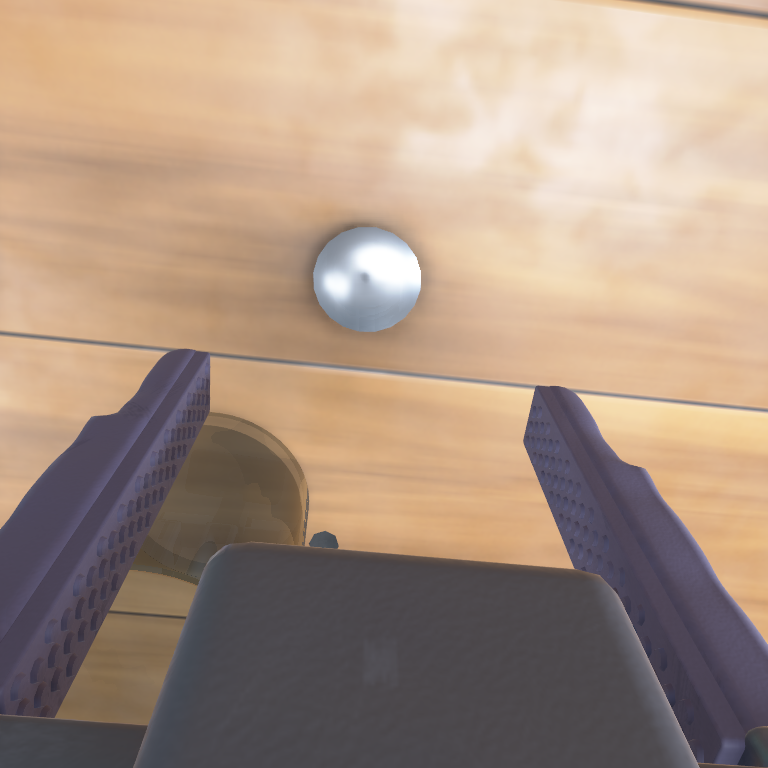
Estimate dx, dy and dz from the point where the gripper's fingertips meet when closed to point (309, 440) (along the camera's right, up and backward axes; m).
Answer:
(-0.029, -0.020, -0.113)

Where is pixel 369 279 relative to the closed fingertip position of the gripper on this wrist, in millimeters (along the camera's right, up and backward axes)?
(-2, 41, -72)

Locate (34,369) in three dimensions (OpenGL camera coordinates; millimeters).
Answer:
(-141, 6, -267)

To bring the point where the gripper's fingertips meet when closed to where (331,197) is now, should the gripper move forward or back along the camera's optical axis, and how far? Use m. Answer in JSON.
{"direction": "forward", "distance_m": 0.071}

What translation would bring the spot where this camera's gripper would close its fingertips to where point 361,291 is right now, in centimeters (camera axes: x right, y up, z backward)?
(-0.5, 3.7, -7.4)

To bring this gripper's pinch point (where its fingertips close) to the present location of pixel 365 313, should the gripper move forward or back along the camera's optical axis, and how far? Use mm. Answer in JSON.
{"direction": "forward", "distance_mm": 77}

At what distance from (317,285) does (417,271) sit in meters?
0.037

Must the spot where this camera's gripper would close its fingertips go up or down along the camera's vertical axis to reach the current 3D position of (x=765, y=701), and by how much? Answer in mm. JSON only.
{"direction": "down", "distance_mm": 35}

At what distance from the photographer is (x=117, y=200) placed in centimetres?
23.9

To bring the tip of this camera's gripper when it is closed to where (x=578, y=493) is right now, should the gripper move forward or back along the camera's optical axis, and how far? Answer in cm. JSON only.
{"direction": "back", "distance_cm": 4.0}

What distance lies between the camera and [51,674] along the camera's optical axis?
85 millimetres

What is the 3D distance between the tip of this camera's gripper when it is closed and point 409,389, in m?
0.104

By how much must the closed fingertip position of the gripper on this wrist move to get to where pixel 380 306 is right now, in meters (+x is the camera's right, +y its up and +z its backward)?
(0.002, 0.032, -0.076)

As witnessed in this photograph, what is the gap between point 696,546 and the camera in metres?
0.110

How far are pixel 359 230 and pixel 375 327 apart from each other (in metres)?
0.037

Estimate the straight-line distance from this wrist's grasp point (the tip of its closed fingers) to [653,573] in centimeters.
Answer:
8.4

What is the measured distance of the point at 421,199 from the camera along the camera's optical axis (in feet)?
0.789

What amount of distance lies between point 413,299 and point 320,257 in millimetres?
38

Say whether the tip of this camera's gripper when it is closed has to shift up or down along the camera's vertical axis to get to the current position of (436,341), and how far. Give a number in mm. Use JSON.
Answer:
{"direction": "up", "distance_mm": 20}

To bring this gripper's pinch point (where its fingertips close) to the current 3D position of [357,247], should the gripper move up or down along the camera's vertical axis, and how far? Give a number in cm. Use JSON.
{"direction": "up", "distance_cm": 5.2}
